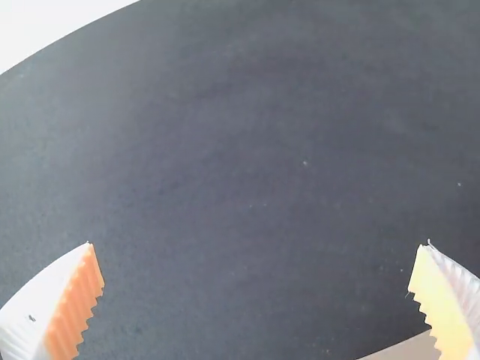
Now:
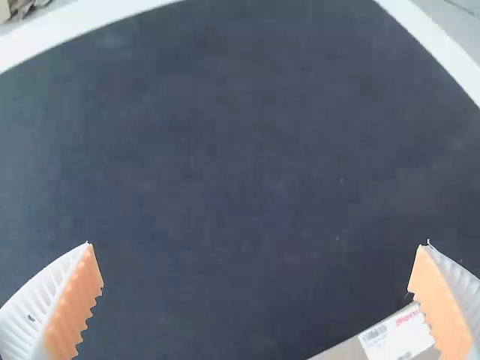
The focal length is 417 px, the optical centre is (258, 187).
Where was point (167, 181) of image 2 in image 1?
[269, 124]
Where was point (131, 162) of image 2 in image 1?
[228, 104]
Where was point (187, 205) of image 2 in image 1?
[292, 152]
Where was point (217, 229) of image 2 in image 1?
[327, 180]
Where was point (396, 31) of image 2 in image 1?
out of view
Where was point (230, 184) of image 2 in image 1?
[344, 129]
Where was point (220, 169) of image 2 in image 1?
[332, 112]
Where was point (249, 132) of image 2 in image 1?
[365, 73]
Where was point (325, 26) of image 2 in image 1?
out of view
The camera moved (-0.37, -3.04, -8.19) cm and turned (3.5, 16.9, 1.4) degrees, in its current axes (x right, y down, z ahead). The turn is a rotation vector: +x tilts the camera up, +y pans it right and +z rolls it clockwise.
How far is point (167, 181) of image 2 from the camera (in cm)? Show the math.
Match in image 1: (269, 124)
Lens distortion: small
With the camera's turn undone = (269, 124) rotated by (-3.5, -16.9, -1.4) degrees = (142, 149)
Disparity in y = 149 - 181 = -32 px
Pixels from centre = 149 - 187 = -38 px
Depth = (focal length * move down - pixels from centre * move ahead) / disparity = (417 * (-3.04) - (-38) * (-8.19)) / (-32) = (-1267.68 - 311.22) / (-32) = -1578.9 / (-32) = 49.3 cm
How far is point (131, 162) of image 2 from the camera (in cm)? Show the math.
Match in image 1: (228, 104)
Lens distortion: too large to triangulate
Estimated depth ~ 51.0 cm
